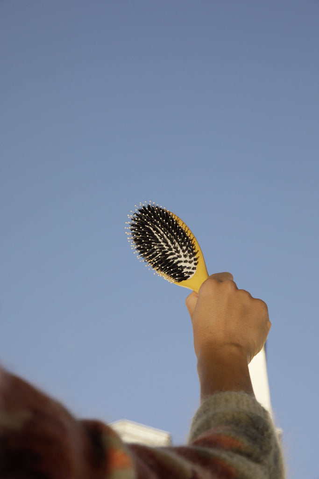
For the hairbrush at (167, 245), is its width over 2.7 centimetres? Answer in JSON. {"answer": true}
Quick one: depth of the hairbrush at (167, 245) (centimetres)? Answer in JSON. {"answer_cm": 80.9}
